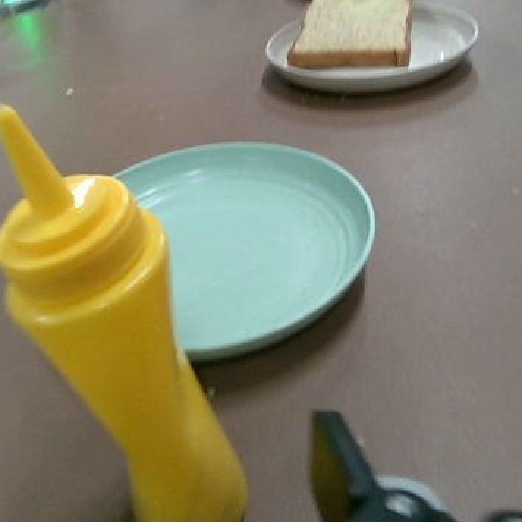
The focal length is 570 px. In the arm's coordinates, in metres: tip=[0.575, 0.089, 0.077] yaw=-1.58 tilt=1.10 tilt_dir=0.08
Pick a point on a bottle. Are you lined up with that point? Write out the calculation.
Bottle: pixel (107, 345)
Where the gripper would land if it went straight down: (155, 423)
Error right in the image ≈ -0.005 m
Error up in the image ≈ 0.000 m
Image right, in the arm's axes = (cos(yaw), sin(yaw)) = (cos(-1.58), sin(-1.58)) = (-0.009, -1.000)
Image up, in the arm's axes = (-sin(yaw), cos(yaw)) = (1.000, -0.009)
Move = error right * image right + error up * image up = -0.005 * (-0.009, -1.000) + 0.000 * (1.000, -0.009) = (0.000, 0.005) m
Target = tip + move = (0.575, 0.089) + (0.000, 0.005) = (0.575, 0.094) m
Length of the move = sqrt(0.000^2 + 0.005^2) = 0.005 m
Lined up (within 0.02 m)? 0.005 < 0.02, so yes
